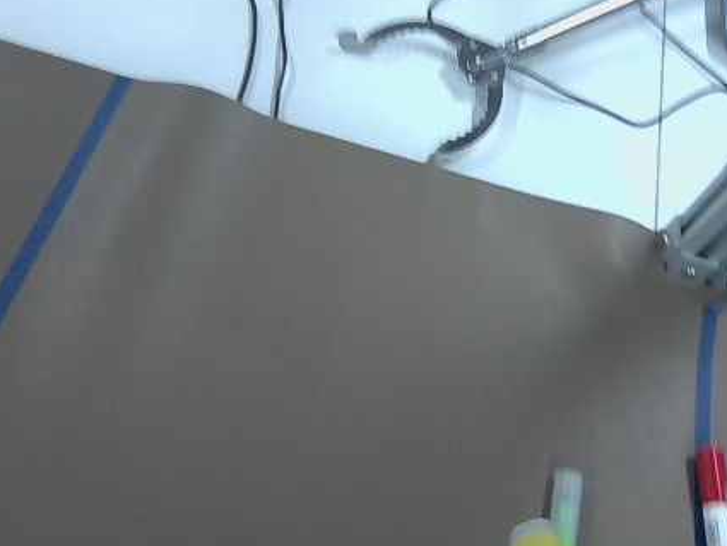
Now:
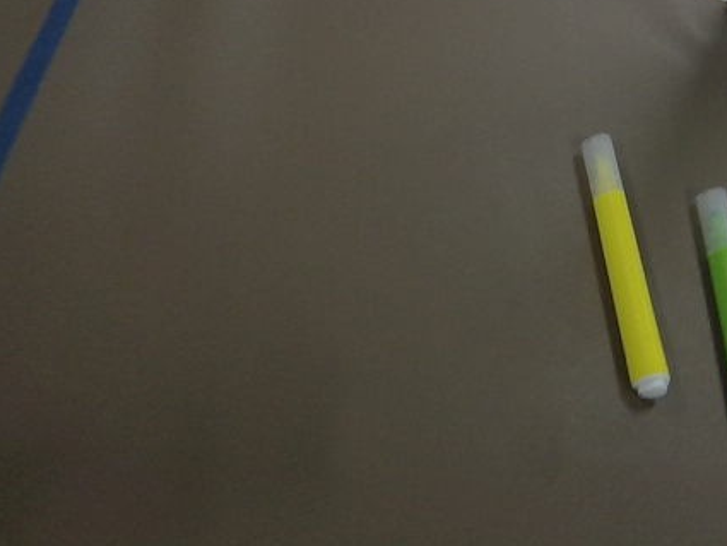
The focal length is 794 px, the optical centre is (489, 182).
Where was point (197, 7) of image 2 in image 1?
[147, 243]
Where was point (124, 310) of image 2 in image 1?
out of view
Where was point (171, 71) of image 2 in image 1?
[111, 313]
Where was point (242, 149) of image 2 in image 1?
[154, 401]
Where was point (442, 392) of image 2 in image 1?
out of view
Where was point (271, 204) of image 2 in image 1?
[167, 459]
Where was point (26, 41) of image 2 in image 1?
out of view
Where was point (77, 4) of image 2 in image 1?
[44, 240]
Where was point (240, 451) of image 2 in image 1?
out of view
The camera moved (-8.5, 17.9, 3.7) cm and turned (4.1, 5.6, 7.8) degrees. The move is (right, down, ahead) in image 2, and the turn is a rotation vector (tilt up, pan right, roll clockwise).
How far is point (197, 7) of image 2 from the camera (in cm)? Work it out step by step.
In image 1: (147, 243)
Lens distortion: small
Corrected for the turn = (147, 243) rotated by (-4.1, -5.6, -7.8) degrees = (63, 359)
Disparity in y = 359 - 7 = 352 px
Pixels from centre = 359 - 182 = 177 px
Depth = (focal length * move down - pixels from centre * move ahead) / disparity = (794 * 17.9 - 177 * 3.7) / 352 = (14212.6 - 654.9) / 352 = 13557.7 / 352 = 38.5 cm
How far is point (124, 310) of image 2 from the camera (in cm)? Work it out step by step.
In image 1: out of view, so can't triangulate
Depth ≈ 28.7 cm
